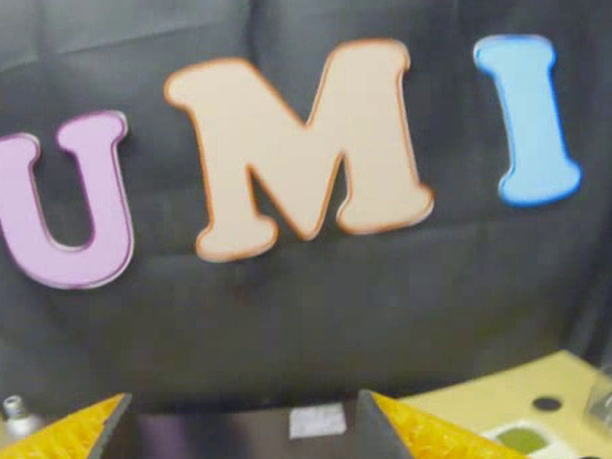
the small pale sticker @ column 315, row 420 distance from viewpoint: 0.374 metres
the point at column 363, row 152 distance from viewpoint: 0.622 metres
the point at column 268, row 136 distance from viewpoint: 0.604 metres
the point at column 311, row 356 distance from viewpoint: 0.673 metres
